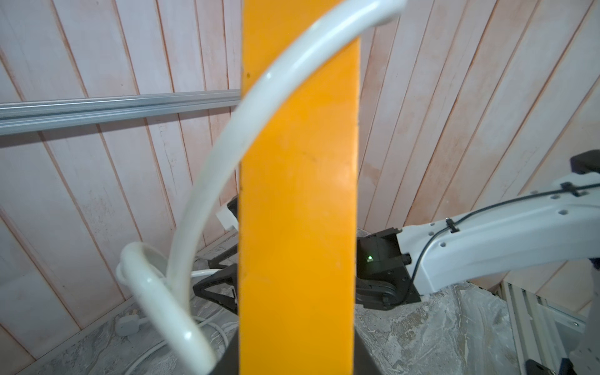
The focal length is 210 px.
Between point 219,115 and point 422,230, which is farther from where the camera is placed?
point 219,115

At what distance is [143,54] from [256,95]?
463 millimetres

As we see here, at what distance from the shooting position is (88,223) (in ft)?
1.21

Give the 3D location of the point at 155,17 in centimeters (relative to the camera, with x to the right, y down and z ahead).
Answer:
(-24.3, -28.7, 36.9)

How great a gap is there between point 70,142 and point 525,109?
0.87 metres

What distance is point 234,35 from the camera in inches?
19.44

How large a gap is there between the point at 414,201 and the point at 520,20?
427 mm

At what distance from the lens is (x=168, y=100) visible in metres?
0.38

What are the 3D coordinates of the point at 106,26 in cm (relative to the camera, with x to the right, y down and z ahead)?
(-29.1, -24.0, 32.5)

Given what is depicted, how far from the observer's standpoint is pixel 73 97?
319 mm

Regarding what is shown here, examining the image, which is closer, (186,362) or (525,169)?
(186,362)

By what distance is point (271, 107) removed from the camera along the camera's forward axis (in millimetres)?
50

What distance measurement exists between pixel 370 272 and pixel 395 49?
1.831 ft

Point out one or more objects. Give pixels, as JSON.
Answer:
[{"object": "cord", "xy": [227, 129]}]

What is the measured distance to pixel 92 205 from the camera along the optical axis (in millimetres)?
367

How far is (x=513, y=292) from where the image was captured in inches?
21.89

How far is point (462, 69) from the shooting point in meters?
0.49

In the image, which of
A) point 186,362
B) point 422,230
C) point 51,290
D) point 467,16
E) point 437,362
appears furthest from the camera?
point 467,16
